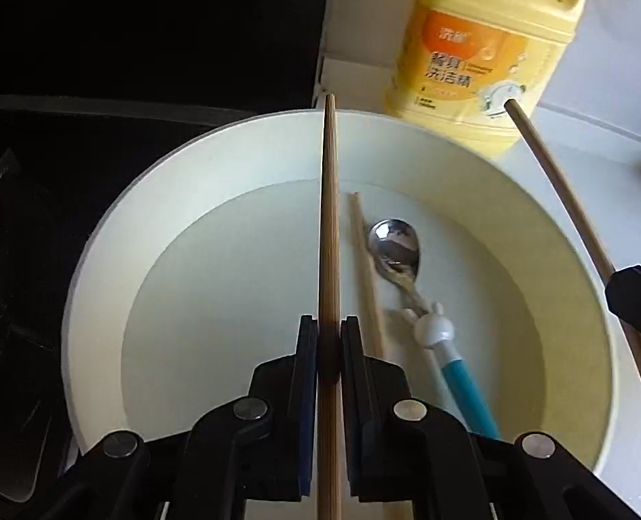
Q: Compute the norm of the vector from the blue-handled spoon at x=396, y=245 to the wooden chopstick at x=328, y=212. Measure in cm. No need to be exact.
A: 12 cm
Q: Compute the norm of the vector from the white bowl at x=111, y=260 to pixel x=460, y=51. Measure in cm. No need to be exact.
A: 28 cm
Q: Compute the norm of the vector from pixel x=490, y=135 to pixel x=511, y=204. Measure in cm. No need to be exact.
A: 12 cm
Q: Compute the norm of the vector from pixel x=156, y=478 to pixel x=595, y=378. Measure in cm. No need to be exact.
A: 22 cm
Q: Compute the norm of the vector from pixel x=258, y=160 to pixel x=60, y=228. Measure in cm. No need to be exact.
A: 14 cm
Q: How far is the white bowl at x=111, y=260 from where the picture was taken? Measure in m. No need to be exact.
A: 0.20 m
